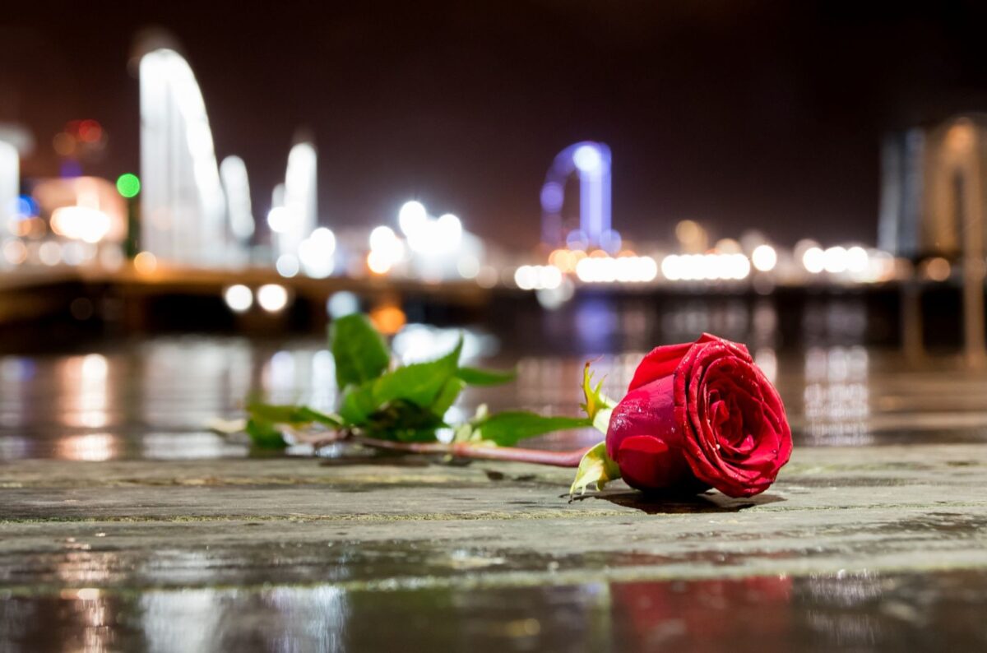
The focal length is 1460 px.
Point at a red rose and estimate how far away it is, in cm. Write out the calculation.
Pixel: (700, 422)
Opposite edges: (611, 419), (786, 424)
Apparent size = sqrt((786 - 611)**2 + (424 - 419)**2) = 175 px
Actual size ~ 5.8 cm
Distance from the camera = focal length * actual size / apparent size = 1460 * 5.8 / 175 = 48.4 cm
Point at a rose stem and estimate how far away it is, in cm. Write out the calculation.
Pixel: (479, 451)
Opposite edges: (351, 440), (581, 460)
Apparent size = sqrt((581 - 351)**2 + (460 - 440)**2) = 231 px
Actual size ~ 8.8 cm
Distance from the camera = focal length * actual size / apparent size = 1460 * 8.8 / 231 = 55.6 cm
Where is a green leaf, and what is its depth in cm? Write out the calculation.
Pixel: (522, 426)
Opposite edges: (474, 431), (590, 421)
Apparent size = sqrt((590 - 474)**2 + (431 - 421)**2) = 116 px
Actual size ~ 4.4 cm
Distance from the camera = focal length * actual size / apparent size = 1460 * 4.4 / 116 = 55.4 cm
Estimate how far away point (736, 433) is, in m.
0.483
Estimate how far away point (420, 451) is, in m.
0.589
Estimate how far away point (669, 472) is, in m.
0.492
